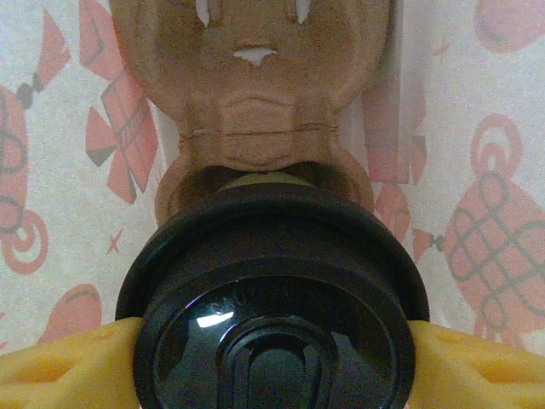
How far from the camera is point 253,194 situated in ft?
0.266

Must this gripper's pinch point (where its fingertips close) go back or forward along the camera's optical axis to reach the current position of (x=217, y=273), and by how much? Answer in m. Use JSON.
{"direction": "back", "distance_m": 0.024}

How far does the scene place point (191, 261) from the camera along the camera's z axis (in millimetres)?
76

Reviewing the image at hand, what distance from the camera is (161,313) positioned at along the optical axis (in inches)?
2.82

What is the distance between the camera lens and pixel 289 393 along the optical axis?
7.8 centimetres

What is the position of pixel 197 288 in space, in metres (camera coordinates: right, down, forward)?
(-0.016, 0.017, 0.070)

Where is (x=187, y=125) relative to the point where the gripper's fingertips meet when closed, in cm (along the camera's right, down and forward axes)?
(-3.7, -7.1, 5.0)

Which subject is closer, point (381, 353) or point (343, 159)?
point (381, 353)

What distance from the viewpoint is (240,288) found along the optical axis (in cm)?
7.2

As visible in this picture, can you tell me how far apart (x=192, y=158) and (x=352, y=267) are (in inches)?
3.70

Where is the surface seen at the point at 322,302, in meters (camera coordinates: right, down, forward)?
(0.011, 0.021, 0.074)

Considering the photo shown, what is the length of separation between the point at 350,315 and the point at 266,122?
87 millimetres

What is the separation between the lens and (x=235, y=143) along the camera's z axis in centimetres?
13.9

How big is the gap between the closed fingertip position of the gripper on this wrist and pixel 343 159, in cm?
8.4

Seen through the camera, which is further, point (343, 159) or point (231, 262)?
point (343, 159)

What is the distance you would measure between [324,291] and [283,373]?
2.1 cm

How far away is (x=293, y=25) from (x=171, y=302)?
0.450 ft

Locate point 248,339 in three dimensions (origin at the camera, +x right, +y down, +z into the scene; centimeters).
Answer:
(-0.5, 2.9, 7.3)

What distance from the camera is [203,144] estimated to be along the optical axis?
142 millimetres

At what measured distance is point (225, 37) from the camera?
156 millimetres

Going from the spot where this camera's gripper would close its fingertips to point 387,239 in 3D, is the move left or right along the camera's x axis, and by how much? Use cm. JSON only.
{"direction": "right", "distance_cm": 2.9}

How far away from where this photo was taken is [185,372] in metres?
0.077

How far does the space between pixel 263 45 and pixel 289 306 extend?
0.129 m

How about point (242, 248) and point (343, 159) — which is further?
point (343, 159)
